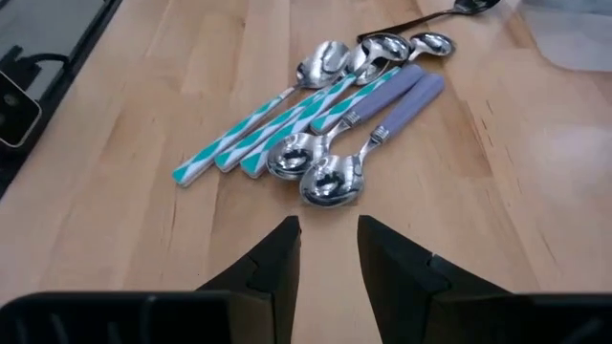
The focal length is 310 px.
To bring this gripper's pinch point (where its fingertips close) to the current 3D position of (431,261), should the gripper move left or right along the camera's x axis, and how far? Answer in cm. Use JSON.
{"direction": "right", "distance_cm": 1.9}

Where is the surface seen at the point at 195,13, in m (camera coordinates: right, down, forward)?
(-0.120, -0.175, 0.336)

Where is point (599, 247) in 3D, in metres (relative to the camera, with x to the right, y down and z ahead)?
(0.169, 0.042, 0.176)

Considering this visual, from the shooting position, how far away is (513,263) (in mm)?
173

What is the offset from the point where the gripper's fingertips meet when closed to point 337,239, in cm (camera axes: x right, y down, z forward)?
(0.8, 2.0, 7.5)

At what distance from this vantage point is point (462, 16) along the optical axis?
0.315 m

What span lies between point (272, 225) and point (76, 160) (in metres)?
0.157

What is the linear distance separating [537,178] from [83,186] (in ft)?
1.007

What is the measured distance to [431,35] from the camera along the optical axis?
28.5cm

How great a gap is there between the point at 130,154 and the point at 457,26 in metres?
0.320

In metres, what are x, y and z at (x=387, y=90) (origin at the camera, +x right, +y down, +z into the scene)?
(0.066, -0.066, 0.246)

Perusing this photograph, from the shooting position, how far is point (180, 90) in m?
0.265

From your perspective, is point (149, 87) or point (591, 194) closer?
point (591, 194)

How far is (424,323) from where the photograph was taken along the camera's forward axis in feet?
0.208

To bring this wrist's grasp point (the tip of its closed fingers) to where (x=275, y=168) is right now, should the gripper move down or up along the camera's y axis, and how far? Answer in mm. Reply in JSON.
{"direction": "up", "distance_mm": 22}

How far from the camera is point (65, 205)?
0.665 feet

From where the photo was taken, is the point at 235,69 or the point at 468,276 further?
the point at 235,69

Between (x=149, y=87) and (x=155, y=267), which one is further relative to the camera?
(x=149, y=87)

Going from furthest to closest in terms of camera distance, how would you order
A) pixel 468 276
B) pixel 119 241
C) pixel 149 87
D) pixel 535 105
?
pixel 149 87 → pixel 535 105 → pixel 119 241 → pixel 468 276

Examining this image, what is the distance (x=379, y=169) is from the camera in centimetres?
21.1

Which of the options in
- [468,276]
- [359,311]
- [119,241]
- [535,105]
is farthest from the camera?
[535,105]

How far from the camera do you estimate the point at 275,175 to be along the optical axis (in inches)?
7.66

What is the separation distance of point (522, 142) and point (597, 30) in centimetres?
17.8

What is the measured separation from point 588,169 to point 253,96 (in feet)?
0.807

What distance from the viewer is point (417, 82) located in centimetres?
25.4

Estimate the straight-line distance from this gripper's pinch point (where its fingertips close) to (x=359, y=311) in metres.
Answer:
0.076

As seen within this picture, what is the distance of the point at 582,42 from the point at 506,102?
0.119 metres
